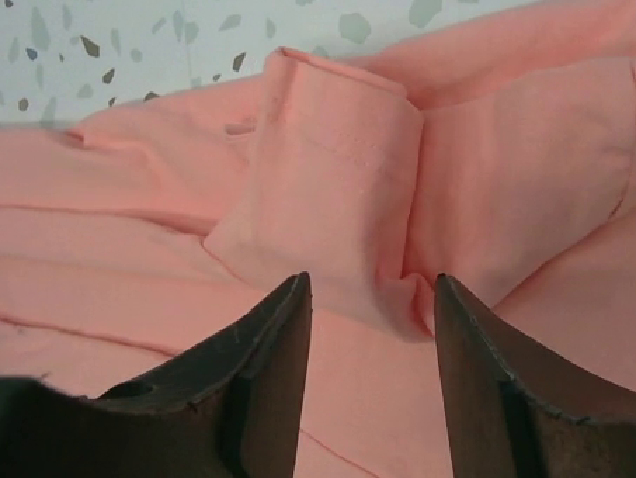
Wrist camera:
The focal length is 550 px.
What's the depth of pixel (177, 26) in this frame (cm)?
Roughly 28.1 cm
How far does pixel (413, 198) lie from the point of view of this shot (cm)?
Roughly 20.6 cm
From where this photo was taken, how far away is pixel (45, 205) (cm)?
Roughly 35.4 cm
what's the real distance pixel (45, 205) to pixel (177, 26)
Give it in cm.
Roughly 14.8 cm
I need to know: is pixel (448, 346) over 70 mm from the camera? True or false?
True
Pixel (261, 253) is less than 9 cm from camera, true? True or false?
False
